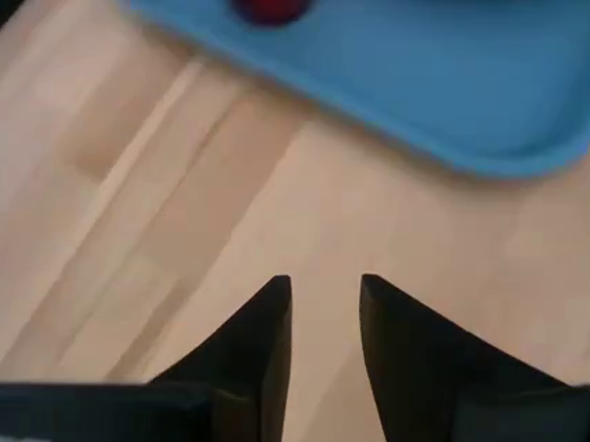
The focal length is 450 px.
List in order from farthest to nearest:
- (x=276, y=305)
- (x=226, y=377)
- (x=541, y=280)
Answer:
1. (x=541, y=280)
2. (x=276, y=305)
3. (x=226, y=377)

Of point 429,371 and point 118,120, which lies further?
point 118,120

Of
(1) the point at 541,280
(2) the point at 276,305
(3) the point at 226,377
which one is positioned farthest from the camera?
(1) the point at 541,280

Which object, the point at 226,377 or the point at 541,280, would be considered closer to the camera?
the point at 226,377

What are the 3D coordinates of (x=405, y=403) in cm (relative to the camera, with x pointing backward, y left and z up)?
(-7.2, -1.8, -2.9)

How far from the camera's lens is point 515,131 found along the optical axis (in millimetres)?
287

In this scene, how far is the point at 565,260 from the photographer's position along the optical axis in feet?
0.886

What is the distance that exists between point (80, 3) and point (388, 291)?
35.0 centimetres

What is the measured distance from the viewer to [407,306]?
86 mm

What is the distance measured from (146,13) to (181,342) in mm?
218

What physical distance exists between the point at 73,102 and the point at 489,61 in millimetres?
287

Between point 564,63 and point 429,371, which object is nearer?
point 429,371

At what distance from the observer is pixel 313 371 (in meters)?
0.256

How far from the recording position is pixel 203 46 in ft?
1.041

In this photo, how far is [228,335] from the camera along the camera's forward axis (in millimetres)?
74

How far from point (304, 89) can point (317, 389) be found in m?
0.178

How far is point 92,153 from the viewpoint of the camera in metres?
0.297

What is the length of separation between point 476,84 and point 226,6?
18.3cm

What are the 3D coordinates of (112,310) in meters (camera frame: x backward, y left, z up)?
(-0.267, 0.110, -0.054)

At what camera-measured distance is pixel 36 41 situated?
32.5 cm

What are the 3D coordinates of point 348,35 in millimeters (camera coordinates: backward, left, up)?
(-313, -37, 129)

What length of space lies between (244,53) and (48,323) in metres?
0.206

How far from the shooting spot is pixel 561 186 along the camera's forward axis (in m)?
0.283
